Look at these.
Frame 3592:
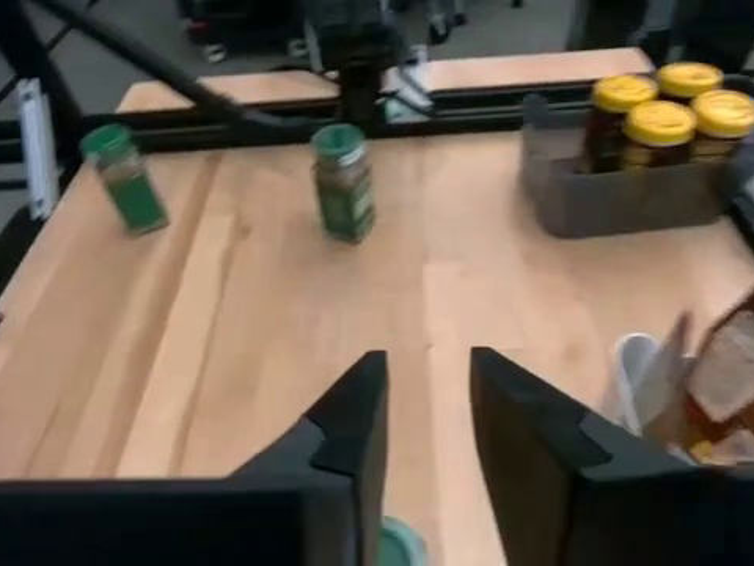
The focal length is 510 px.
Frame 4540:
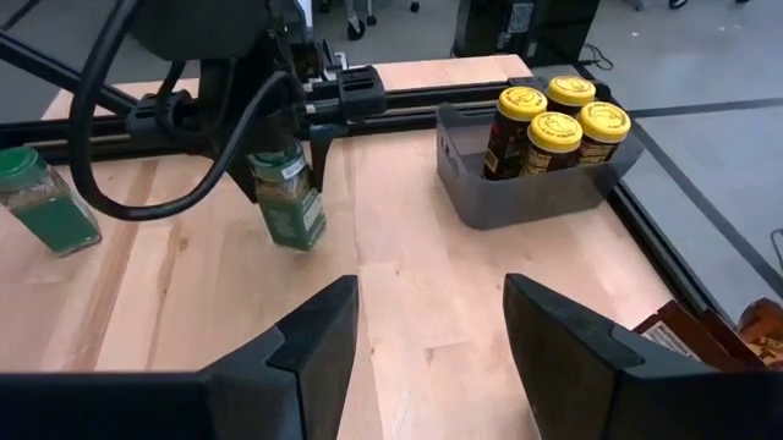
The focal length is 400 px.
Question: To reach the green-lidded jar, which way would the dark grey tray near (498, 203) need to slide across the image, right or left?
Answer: Left

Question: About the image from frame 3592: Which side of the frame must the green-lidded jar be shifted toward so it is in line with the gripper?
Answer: Right

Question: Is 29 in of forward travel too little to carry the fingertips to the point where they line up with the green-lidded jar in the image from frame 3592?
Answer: No

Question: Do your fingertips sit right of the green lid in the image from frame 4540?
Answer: Yes

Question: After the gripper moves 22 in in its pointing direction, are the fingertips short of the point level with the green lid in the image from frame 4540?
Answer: No

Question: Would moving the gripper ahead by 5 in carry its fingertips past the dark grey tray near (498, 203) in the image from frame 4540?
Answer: No

